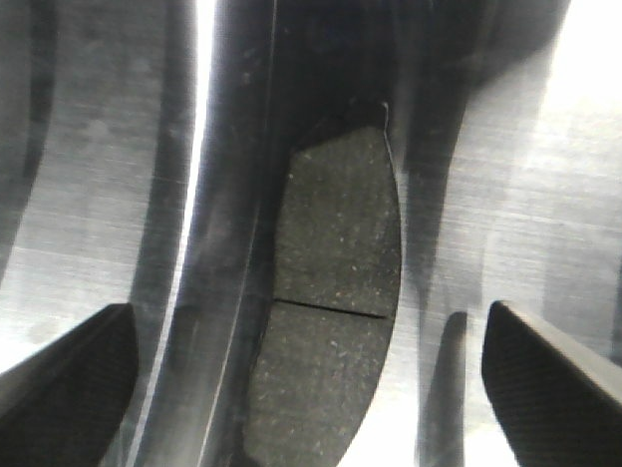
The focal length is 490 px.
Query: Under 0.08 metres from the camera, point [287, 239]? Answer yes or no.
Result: no
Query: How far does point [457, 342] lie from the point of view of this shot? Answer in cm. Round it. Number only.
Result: 15
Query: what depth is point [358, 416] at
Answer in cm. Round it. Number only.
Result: 14
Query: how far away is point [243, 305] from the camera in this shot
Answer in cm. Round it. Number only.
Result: 15
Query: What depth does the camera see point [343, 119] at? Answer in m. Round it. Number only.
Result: 0.14
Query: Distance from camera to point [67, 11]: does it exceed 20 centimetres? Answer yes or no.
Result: no
